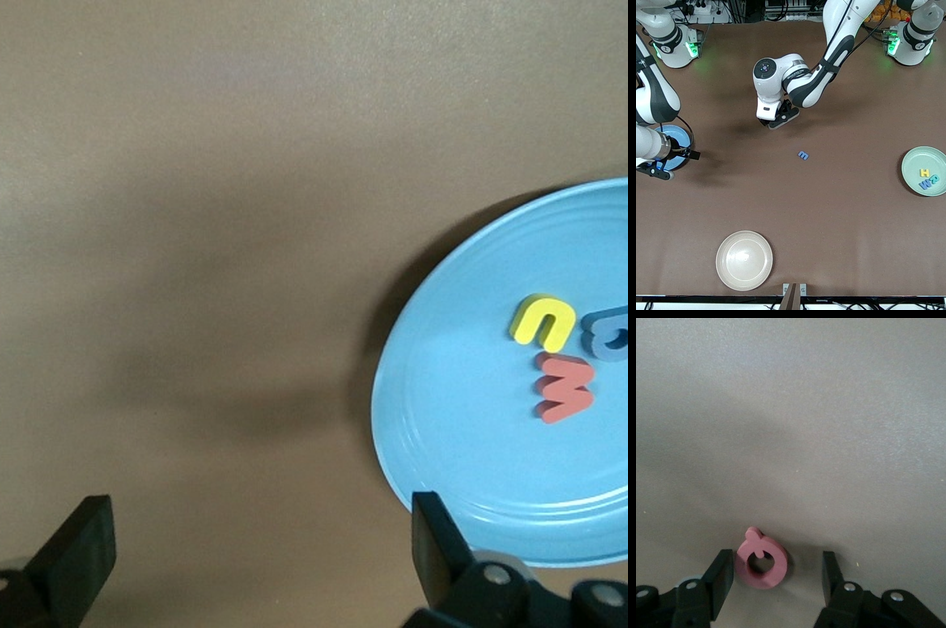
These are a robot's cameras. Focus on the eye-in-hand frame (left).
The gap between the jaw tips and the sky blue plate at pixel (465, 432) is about 13.1 cm.
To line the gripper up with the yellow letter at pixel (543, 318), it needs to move 12.4 cm right.
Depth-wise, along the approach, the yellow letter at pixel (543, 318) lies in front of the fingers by 7.3 cm.
